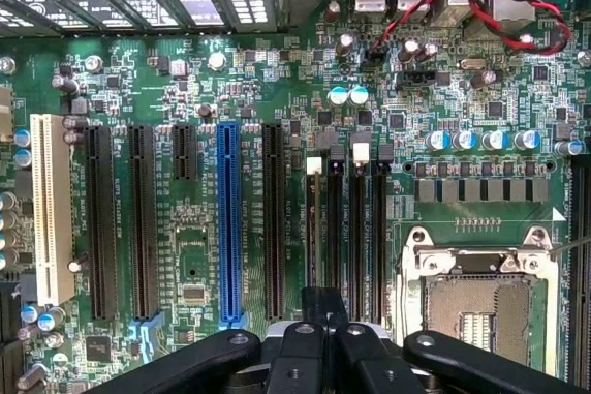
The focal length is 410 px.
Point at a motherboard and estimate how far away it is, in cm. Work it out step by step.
Position in the image: (250, 169)
Endpoints: (11, 205), (573, 175)
Span in pixels = sqrt((573 - 11)^2 + (205 - 175)^2) = 563 px
True span: about 26.7 cm
Depth = focal length * true span / span in pixels = 410 * 26.7 / 563 = 19.4 cm
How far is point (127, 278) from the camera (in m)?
0.195
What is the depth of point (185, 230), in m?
0.195
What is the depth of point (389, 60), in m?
0.189
